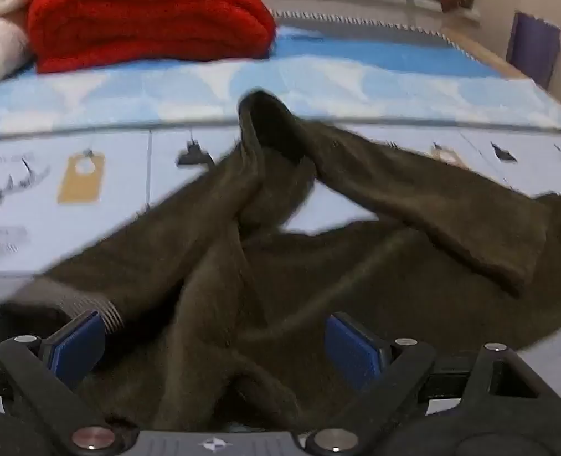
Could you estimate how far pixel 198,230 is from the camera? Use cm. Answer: 44.6 cm
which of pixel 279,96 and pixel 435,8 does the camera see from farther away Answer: Pixel 435,8
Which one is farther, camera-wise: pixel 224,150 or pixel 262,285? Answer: Pixel 224,150
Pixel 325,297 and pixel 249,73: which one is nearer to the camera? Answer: Pixel 325,297
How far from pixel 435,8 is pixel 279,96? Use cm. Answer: 106.9 cm
